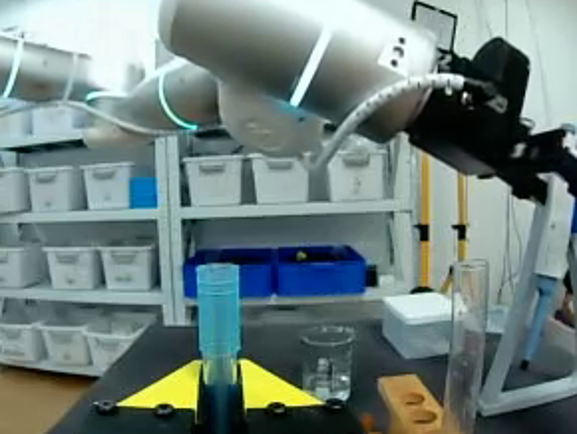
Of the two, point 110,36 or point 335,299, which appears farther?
point 110,36

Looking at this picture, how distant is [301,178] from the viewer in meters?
1.93

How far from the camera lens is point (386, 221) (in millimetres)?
2463

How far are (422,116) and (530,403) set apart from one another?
352mm

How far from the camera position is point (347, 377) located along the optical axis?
467 mm

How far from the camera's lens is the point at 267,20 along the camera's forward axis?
24.8 cm

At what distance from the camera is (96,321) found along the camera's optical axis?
6.775ft

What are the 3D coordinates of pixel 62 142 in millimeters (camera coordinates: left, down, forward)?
(1195, -405, 1990)

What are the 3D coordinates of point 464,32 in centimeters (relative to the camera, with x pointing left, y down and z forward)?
(-120.4, -119.0, 242.4)

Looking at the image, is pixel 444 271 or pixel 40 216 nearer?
pixel 40 216

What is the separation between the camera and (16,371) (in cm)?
199.5

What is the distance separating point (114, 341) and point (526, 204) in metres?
2.59

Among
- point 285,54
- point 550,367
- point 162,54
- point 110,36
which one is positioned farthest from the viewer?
point 110,36

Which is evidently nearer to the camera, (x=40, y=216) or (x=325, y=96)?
(x=325, y=96)

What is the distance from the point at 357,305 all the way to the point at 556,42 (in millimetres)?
2398

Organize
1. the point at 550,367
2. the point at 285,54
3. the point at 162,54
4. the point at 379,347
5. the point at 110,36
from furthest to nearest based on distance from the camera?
the point at 110,36 → the point at 162,54 → the point at 379,347 → the point at 550,367 → the point at 285,54

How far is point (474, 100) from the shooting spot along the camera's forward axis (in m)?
0.28

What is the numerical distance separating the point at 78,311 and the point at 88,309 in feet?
0.21

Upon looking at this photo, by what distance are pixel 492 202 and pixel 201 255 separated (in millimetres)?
1803

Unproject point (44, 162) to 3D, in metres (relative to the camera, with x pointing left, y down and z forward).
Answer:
(1.541, -0.354, 2.343)

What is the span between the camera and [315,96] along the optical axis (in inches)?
10.77

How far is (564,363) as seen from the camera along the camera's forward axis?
0.48m

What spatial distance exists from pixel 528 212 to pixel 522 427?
2.51 m
